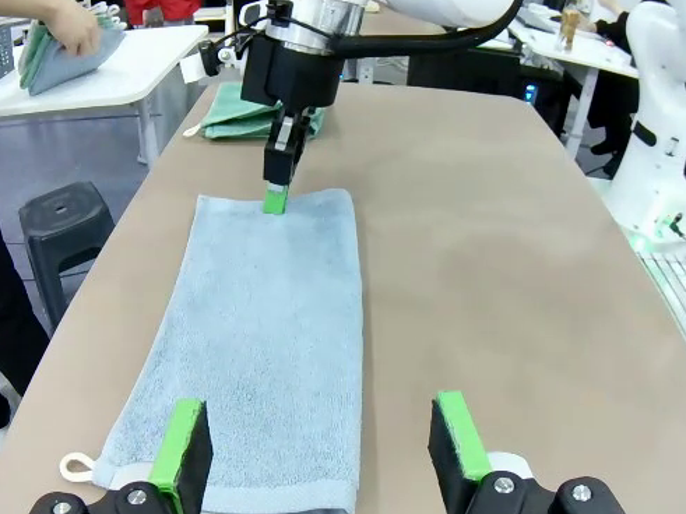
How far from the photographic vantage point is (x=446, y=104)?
33.33 inches

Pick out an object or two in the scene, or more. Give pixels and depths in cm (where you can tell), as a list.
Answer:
- black stool (70, 222): 131.1 cm
- pale grey-blue towel (253, 340): 40.5 cm
- mint green towel (253, 113)

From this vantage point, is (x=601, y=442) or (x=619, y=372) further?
(x=619, y=372)

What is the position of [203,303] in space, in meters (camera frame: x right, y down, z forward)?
(-0.123, 0.041, 0.435)

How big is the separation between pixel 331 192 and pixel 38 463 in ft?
1.36

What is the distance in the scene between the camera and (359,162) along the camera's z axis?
2.136 ft

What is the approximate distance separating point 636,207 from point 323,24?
2.158ft

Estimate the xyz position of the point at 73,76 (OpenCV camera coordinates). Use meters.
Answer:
(-0.570, -0.394, 0.931)

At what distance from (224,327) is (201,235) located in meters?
0.14

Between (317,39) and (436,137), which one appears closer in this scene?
(317,39)

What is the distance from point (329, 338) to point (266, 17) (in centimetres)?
29.2

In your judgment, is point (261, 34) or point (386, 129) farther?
point (386, 129)

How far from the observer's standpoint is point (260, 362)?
15.21 inches

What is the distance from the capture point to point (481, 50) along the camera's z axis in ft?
5.81

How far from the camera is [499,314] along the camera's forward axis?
1.456ft

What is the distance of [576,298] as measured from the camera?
0.47 metres

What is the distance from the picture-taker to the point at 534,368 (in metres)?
0.40

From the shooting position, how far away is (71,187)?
4.794 feet
